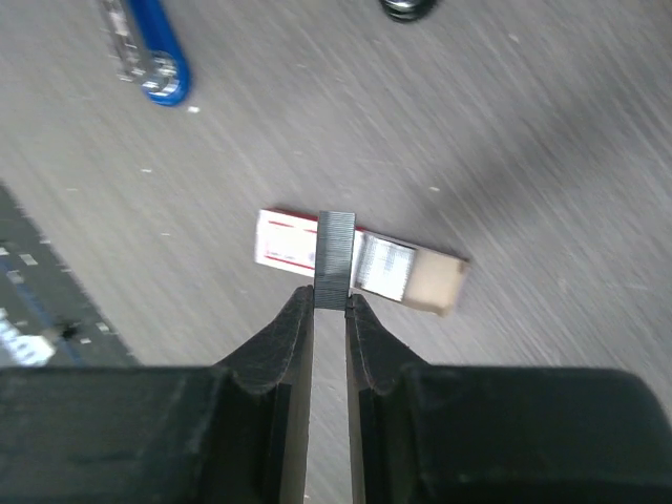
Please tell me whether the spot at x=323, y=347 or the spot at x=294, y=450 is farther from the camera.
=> The spot at x=323, y=347 is farther.
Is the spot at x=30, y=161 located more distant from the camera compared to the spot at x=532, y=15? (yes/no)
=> Yes.
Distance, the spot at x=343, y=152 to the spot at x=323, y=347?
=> That's roughly 0.140 meters.
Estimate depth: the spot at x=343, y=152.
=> Its depth is about 0.263 meters.
